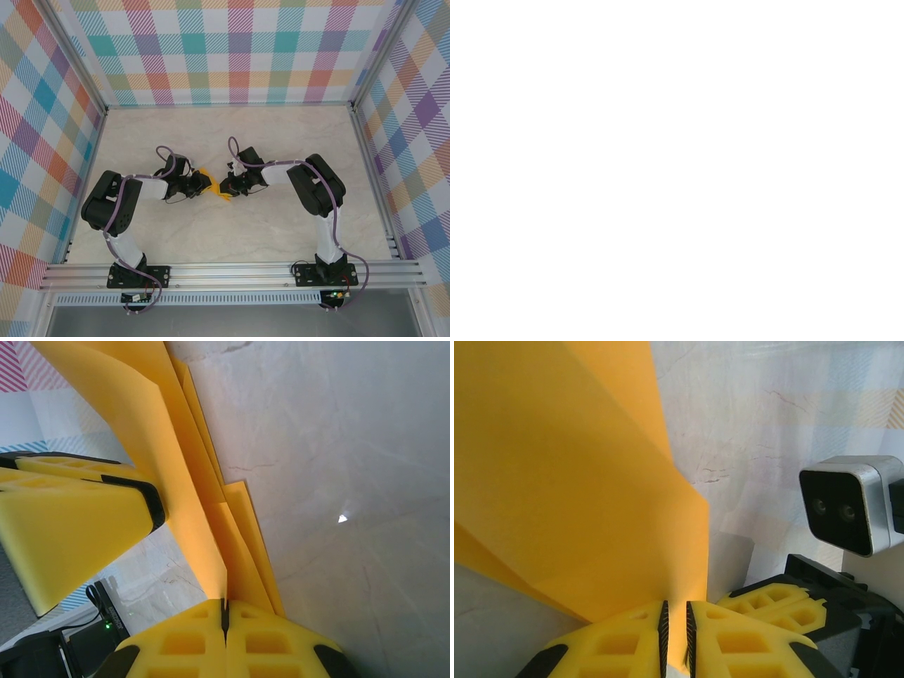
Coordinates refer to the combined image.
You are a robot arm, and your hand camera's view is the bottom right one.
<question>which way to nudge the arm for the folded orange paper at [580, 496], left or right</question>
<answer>left</answer>
